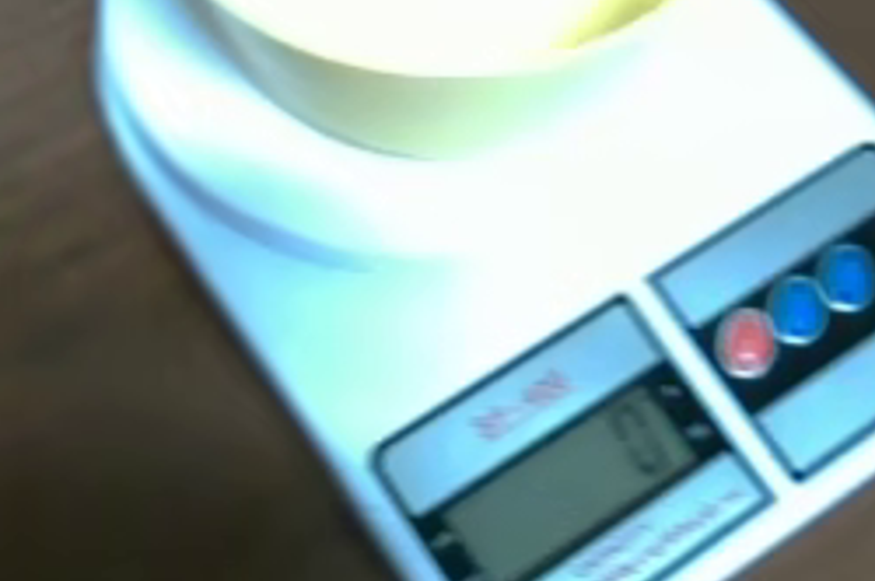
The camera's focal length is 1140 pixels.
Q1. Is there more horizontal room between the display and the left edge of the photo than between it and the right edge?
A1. Yes.

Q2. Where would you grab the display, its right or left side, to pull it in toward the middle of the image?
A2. Left.

